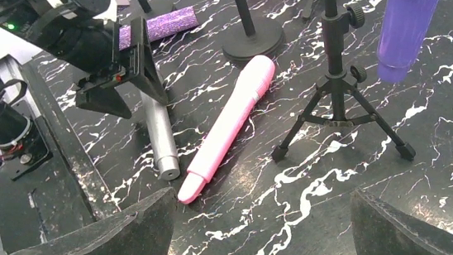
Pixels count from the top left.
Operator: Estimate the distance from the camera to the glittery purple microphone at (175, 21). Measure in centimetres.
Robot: 61.0 cm.
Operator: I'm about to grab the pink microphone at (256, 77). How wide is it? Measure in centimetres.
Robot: 3.3 cm.
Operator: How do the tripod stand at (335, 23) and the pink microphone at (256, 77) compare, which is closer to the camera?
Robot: The tripod stand.
